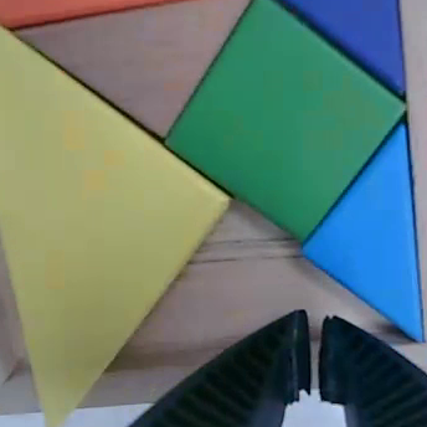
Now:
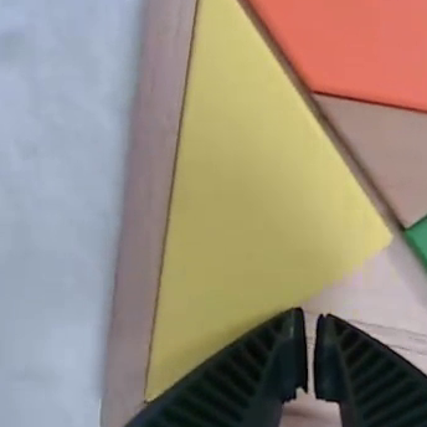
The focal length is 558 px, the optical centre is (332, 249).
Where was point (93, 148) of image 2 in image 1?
out of view
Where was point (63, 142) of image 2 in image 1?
out of view
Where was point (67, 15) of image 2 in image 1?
out of view
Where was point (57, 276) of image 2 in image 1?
out of view
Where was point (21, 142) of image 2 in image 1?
out of view
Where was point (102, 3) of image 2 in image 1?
out of view
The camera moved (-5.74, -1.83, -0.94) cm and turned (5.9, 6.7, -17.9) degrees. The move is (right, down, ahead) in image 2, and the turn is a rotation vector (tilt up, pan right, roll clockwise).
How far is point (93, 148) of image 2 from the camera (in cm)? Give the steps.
Match in image 1: out of view, so can't triangulate
Estimated depth ≈ 12.9 cm
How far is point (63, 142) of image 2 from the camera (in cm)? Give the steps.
Match in image 1: out of view, so can't triangulate
Estimated depth ≈ 13.0 cm
